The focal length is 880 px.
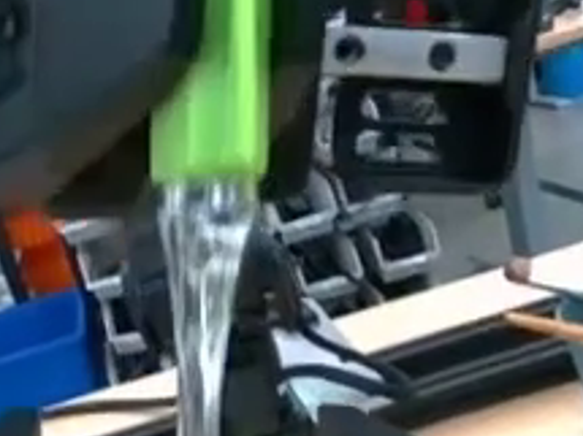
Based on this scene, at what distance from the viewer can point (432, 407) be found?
0.52 meters

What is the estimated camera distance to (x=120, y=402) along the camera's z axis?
24.32 inches

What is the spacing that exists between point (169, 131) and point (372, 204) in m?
2.10

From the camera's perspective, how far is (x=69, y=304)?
226.7cm

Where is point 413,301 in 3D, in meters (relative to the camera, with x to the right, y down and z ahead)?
(0.084, 0.063, 0.675)

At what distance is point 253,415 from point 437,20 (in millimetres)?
349

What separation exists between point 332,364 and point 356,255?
1.68 metres

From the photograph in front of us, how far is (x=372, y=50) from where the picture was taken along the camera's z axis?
7.29 inches

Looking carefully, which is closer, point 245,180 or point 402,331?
point 245,180

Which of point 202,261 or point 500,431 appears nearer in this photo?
point 202,261

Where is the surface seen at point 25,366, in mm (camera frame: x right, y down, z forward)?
(-645, 362, 2050)

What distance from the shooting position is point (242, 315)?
1.640 feet

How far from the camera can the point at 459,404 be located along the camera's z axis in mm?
527

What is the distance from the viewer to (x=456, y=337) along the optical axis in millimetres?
582

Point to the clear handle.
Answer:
[196, 423]

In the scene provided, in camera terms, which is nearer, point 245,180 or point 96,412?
point 245,180

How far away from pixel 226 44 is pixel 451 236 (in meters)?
3.09

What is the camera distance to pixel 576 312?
0.44 metres
